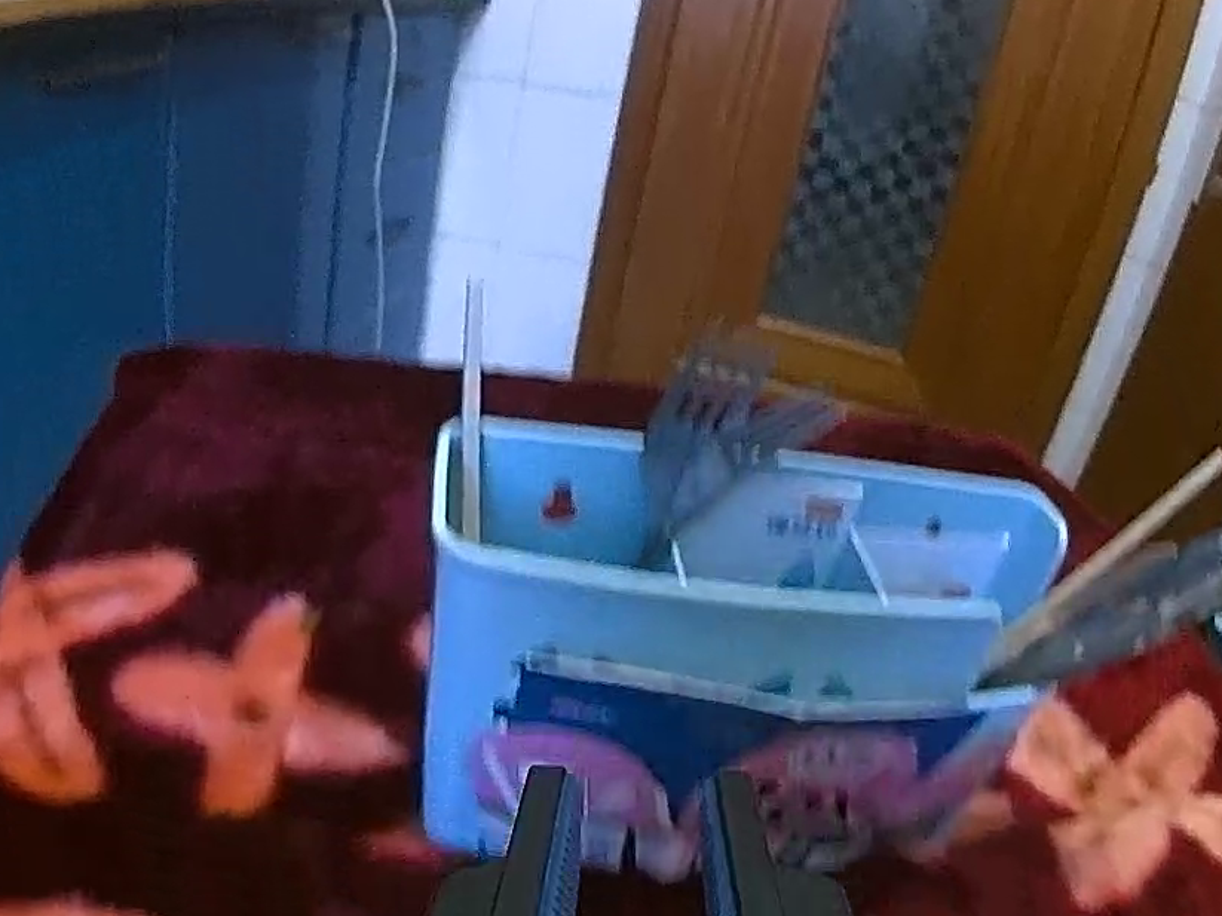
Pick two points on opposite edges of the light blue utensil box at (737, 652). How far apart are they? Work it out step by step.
Physical size ≈ 14.3 cm
Endpoints: (433, 632), (980, 668)
Size in the image = sqrt((980 - 433)^2 + (668 - 632)^2) = 548 px
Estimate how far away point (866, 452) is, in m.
0.542
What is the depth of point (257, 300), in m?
1.003
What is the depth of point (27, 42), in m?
0.487
